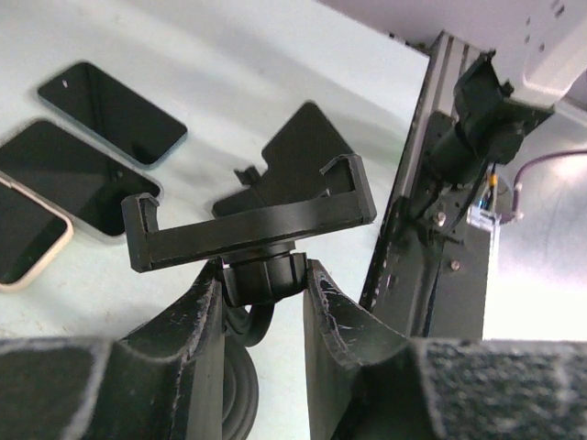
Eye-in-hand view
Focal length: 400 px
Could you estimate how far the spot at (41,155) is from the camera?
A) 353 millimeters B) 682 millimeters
A)

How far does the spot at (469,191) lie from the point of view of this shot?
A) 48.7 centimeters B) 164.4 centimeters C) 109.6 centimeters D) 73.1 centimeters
A)

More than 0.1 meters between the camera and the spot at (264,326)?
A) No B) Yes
B)

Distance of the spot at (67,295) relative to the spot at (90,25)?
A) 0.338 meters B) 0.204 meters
A)

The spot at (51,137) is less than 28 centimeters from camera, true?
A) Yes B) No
B)

